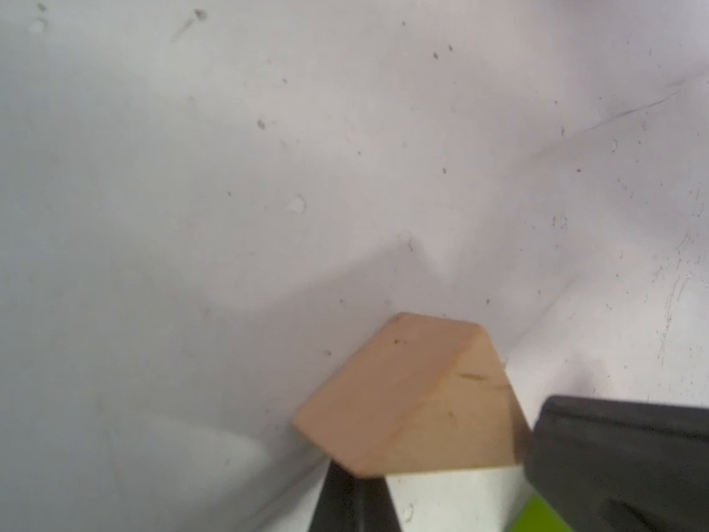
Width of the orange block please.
About 1.8 inches
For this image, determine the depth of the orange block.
About 3.2 inches
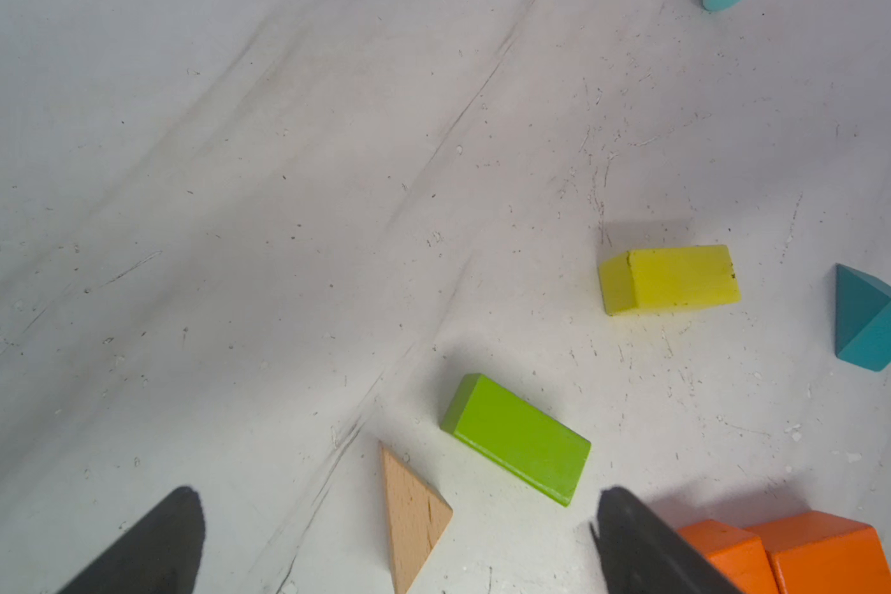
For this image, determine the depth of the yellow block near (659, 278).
About 8.8 inches
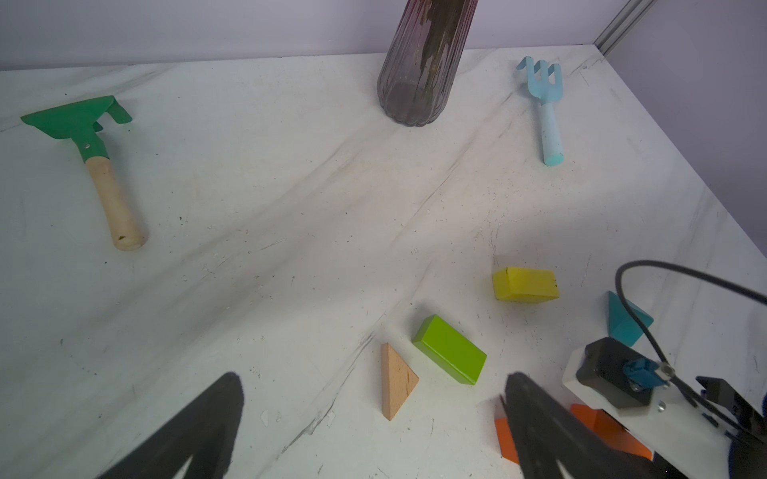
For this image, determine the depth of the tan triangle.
About 9.2 inches
